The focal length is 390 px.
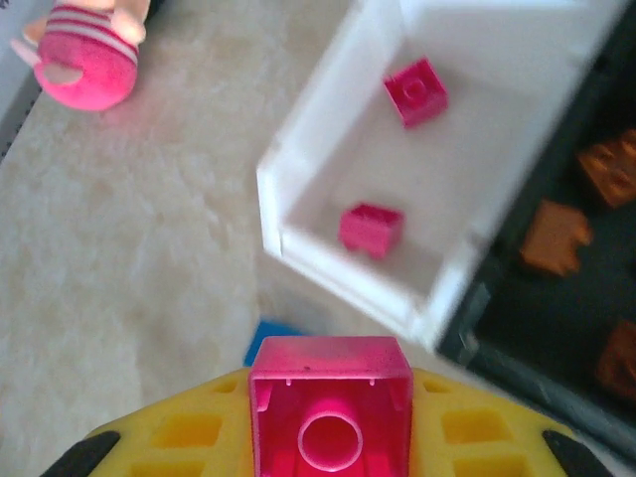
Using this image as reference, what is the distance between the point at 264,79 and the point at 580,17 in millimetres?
224

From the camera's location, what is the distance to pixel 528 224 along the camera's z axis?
164 mm

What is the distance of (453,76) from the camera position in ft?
0.862

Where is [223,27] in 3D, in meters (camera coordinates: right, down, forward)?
(-0.087, -0.196, 0.353)

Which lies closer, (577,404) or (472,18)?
(577,404)

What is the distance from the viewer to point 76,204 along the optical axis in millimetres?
374

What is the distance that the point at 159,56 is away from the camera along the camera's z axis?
37.5 cm

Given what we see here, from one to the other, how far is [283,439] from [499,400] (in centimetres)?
3.9

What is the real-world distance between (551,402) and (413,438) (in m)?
0.154

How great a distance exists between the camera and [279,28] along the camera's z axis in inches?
12.97

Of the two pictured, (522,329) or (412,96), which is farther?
(412,96)

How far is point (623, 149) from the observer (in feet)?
0.656

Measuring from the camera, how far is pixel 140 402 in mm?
304

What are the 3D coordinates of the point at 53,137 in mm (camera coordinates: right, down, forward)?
(-279, -111, 408)

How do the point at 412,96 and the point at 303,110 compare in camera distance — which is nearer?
the point at 303,110

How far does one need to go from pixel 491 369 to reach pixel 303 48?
0.891 feet

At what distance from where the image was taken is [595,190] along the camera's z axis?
0.206m

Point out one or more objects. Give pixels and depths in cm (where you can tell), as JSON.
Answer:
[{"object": "black bin", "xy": [496, 328]}, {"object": "pink lego", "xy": [329, 397], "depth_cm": 7.3}]
